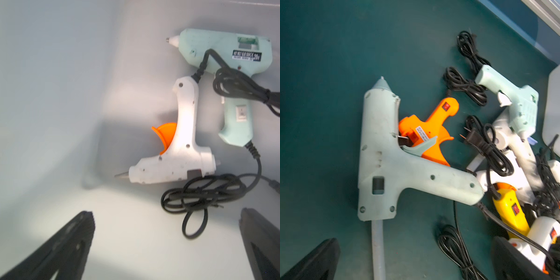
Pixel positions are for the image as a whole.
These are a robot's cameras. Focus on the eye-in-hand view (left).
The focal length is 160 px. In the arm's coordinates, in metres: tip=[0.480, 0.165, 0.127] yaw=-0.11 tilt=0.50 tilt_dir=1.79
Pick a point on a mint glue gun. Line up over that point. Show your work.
Mint glue gun: pixel (226, 53)
Going straight down, the gripper lands at: (181, 182)
Gap right in the image ≈ 0.046 m
Gap up in the image ≈ 0.128 m
Image right, in the arm's axes = (cos(yaw), sin(yaw)) = (cos(-0.11), sin(-0.11)) = (0.994, -0.110)
Image up, in the arm's axes = (-sin(yaw), cos(yaw)) = (0.110, 0.994)
Move = gap right × image right + gap up × image up = 0.046 × (0.994, -0.110) + 0.128 × (0.110, 0.994) = (0.060, 0.122) m
New position = tip + move = (0.480, 0.165) + (0.060, 0.122) = (0.540, 0.287) m
Length of the move = √(0.060² + 0.122²) = 0.136 m
Lined up before the move (within 0.02 m)? 0.136 ≥ 0.02, so no
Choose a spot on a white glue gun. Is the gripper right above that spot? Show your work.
White glue gun: pixel (182, 150)
Going straight down, the gripper lands at: (181, 182)
Gap right in the image ≈ 0.001 m
Gap up in the image ≈ 0.034 m
Image right, in the arm's axes = (cos(yaw), sin(yaw)) = (cos(-0.11), sin(-0.11)) = (0.994, -0.110)
Image up, in the arm's axes = (-sin(yaw), cos(yaw)) = (0.110, 0.994)
Move = gap right × image right + gap up × image up = 0.001 × (0.994, -0.110) + 0.034 × (0.110, 0.994) = (0.005, 0.034) m
New position = tip + move = (0.480, 0.165) + (0.005, 0.034) = (0.485, 0.199) m
Length of the move = √(0.005² + 0.034²) = 0.034 m
Lined up (within 0.02 m)? 0.034 ≥ 0.02, so no
